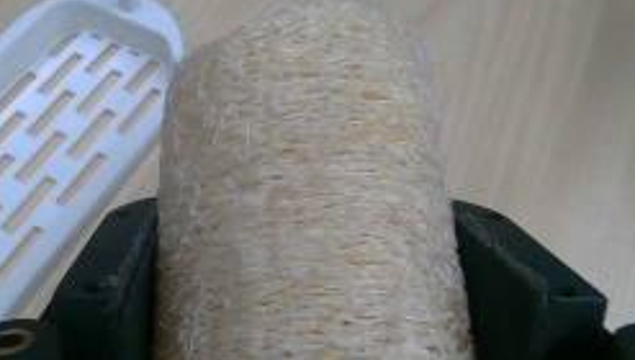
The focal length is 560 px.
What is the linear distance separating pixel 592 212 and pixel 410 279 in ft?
0.480

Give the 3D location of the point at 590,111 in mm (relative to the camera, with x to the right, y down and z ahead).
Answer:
(95, -24, 209)

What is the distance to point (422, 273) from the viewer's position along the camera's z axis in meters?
0.063

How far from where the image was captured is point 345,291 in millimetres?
59

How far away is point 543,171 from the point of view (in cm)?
19.4

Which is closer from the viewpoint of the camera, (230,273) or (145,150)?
(230,273)

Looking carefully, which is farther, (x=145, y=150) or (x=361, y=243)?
(x=145, y=150)

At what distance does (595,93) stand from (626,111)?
0.012 metres

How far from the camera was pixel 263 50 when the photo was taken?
0.072 metres

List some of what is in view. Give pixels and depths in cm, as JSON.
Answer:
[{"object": "beige loofah sponge roll", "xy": [312, 245], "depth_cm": 6.1}]

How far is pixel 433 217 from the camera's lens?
0.227ft

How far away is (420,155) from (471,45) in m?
0.164

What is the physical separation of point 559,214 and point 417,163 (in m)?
0.131

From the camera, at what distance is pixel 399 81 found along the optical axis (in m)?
0.074

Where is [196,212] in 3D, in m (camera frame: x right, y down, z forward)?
(-0.015, 0.004, 0.067)

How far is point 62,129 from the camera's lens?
18.3 centimetres

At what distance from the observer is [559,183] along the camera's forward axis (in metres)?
0.191

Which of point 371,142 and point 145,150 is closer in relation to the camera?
point 371,142
